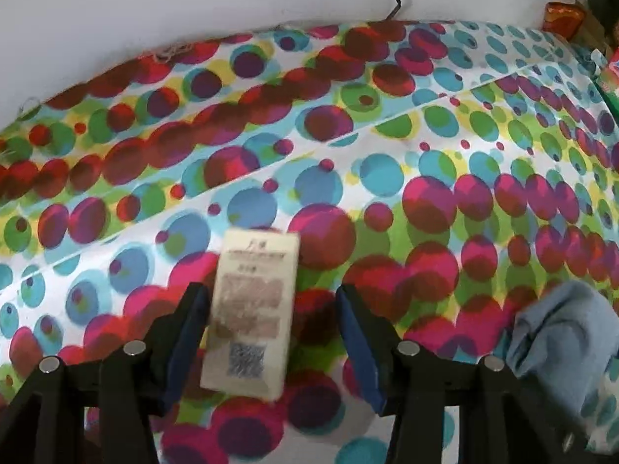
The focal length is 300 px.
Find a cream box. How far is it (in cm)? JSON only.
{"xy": [252, 314], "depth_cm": 9.9}
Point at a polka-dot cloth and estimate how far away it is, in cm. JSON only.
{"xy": [425, 143], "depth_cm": 15.2}
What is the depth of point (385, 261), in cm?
13.0
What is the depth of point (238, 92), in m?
0.177
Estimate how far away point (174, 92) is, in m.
0.176
